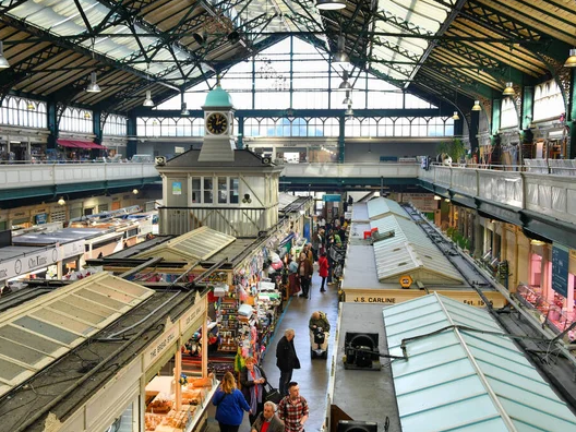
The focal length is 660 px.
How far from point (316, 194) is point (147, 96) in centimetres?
2167

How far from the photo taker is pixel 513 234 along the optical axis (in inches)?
905

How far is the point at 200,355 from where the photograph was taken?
10.8 m

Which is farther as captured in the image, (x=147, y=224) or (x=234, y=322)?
(x=147, y=224)

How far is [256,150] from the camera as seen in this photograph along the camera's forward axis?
53.3m

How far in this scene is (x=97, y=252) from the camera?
59.3 ft

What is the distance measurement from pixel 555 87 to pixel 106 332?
24093 millimetres

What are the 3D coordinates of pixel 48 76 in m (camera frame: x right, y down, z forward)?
(-13.32, -7.74, 36.28)

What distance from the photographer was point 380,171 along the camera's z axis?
38790 mm

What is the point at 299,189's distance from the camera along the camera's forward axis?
145ft

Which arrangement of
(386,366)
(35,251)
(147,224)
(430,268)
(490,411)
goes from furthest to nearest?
(147,224) → (35,251) → (430,268) → (386,366) → (490,411)

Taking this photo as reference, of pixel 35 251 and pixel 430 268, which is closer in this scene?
pixel 430 268

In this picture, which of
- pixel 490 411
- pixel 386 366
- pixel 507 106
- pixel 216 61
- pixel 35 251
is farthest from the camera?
pixel 216 61

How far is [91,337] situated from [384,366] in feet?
9.84

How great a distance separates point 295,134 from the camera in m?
52.9

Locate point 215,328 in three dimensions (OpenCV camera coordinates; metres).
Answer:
(-1.35, 2.10, 12.17)

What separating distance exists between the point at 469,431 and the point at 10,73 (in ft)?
104

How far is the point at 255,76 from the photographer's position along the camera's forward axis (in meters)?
52.0

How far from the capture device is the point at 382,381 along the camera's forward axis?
20.6 ft

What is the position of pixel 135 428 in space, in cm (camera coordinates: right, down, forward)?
(-152, 211, 652)

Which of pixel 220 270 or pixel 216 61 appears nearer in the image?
pixel 220 270

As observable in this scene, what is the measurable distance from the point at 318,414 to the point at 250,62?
4301 centimetres

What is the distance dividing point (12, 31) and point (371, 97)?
29639 mm
